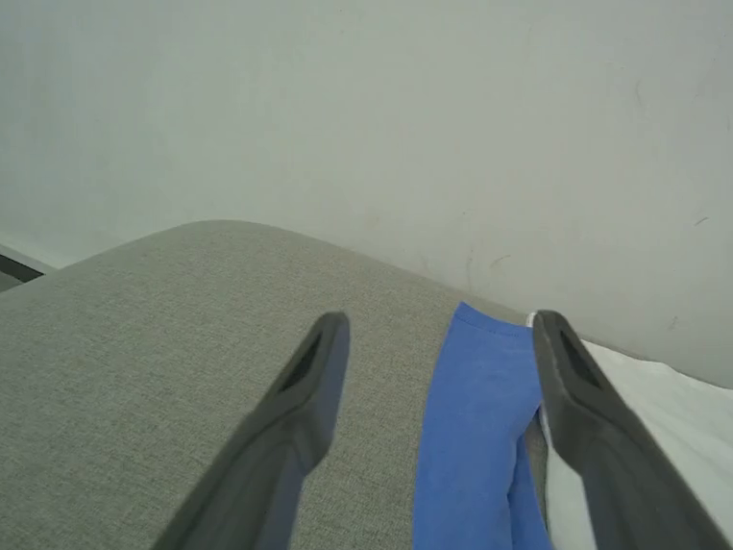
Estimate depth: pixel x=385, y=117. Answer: The depth is 54.0 cm.
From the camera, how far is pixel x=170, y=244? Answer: I'd estimate 43.6 cm.
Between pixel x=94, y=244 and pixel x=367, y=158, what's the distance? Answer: Close to 48.2 cm.
